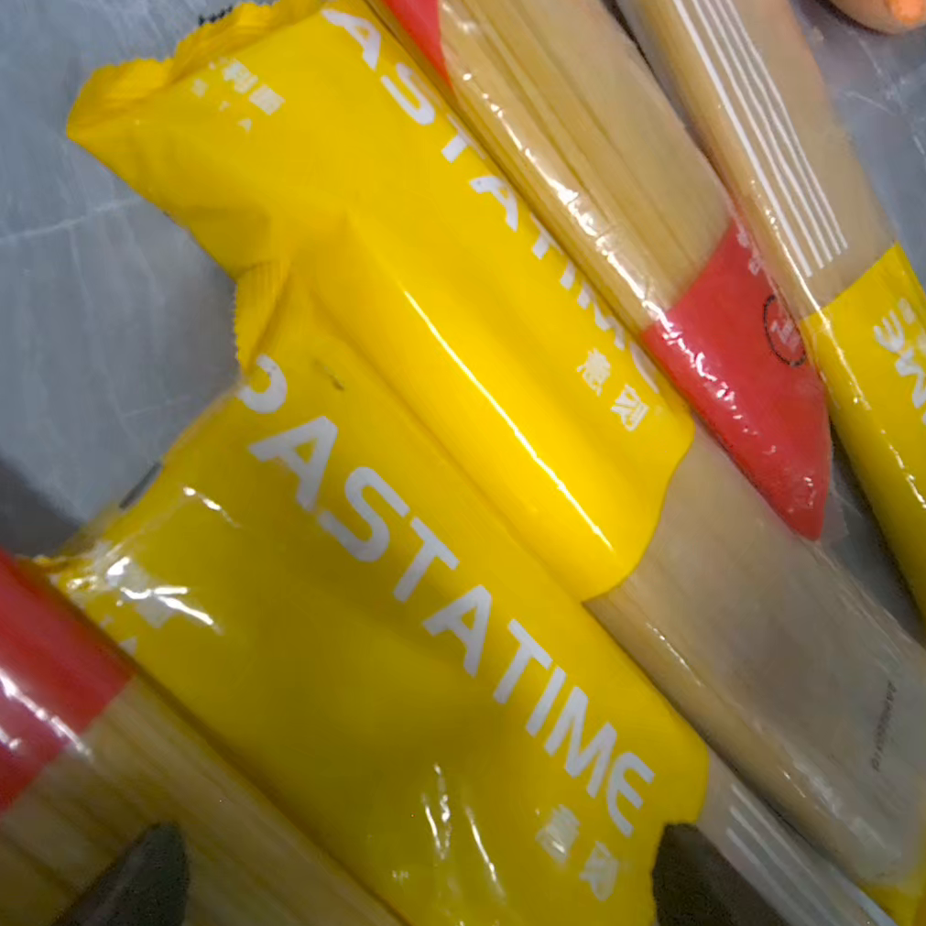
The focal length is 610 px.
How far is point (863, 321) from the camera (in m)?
0.212
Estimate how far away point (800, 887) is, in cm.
16.1
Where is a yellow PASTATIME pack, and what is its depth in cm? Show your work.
Location: (293, 139)
Opposite edges: (188, 40), (669, 479)
Size in pixels = √((669 - 188)² + (479 - 40)²) = 651 px
Actual size ≈ 14.0 cm
Depth = focal length × actual size / size in pixels = 610 × 14.0 / 651 = 13.1 cm
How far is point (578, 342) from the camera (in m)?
0.151
